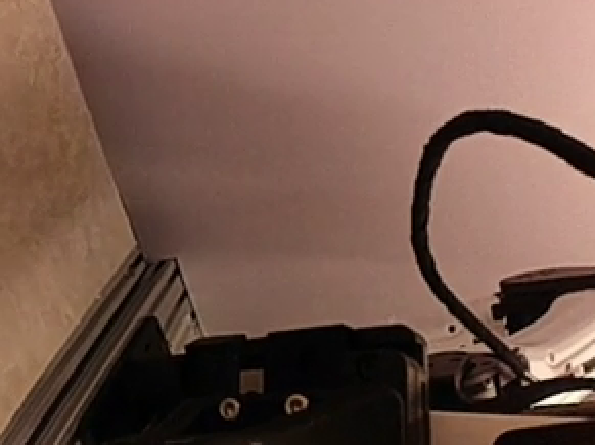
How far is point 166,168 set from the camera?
781mm

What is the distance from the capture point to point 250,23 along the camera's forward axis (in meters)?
0.715

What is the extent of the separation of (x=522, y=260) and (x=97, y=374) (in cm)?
47.1

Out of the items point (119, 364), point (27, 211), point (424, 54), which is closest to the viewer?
point (27, 211)

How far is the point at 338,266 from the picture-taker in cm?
80.3

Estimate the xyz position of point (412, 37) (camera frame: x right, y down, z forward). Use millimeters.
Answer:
(115, -185, 703)

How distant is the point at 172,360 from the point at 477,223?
359 mm

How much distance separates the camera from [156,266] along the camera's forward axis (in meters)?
0.799

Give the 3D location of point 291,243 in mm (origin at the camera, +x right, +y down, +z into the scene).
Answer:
(-7, 24, 800)

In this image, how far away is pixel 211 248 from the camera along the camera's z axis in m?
0.812

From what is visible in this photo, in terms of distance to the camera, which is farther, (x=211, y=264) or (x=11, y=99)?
(x=211, y=264)

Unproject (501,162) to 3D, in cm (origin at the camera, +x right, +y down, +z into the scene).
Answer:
(21.5, -6.6, 74.2)

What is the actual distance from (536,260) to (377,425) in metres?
0.642

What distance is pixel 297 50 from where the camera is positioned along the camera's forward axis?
2.365 ft

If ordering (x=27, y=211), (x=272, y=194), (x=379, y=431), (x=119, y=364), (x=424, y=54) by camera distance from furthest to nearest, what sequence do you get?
(x=272, y=194) > (x=424, y=54) > (x=119, y=364) > (x=27, y=211) > (x=379, y=431)

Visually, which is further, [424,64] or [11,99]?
[424,64]

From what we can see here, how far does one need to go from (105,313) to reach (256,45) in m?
0.307

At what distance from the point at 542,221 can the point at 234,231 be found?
1.119ft

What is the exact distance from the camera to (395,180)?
0.759 m

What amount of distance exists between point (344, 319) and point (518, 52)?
0.355m

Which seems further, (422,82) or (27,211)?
(422,82)

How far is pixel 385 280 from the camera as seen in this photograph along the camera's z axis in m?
0.802

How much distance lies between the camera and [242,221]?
796mm
